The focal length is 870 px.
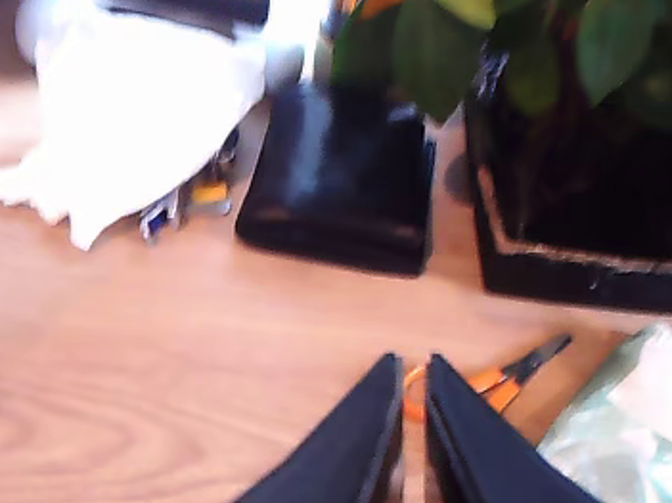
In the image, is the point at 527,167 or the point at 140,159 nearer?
the point at 140,159

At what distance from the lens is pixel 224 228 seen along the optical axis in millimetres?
448

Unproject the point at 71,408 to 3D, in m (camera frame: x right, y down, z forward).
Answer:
(-0.108, 0.064, 0.373)

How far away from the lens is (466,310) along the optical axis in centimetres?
43.3

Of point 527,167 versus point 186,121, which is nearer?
point 186,121

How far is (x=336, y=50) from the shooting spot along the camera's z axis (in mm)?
479

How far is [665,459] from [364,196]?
0.185m

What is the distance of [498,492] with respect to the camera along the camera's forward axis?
0.089 m

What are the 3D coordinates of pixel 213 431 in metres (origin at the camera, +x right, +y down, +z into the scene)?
(-0.051, 0.075, 0.374)

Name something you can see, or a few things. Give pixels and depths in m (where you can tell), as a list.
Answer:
- clear plastic bag (646,433)
- plant pot (596,205): 0.476 m
- black box (339,184): 0.441 m
- table (62,366): 0.385 m

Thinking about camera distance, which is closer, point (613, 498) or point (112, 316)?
point (613, 498)

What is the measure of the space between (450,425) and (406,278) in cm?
33.8

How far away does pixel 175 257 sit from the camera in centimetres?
43.2

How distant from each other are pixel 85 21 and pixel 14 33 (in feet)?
0.360

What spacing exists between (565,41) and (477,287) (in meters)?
0.135

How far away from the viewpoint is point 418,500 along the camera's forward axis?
362mm

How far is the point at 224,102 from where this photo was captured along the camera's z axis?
1.421 ft

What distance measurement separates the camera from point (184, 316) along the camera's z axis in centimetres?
41.0
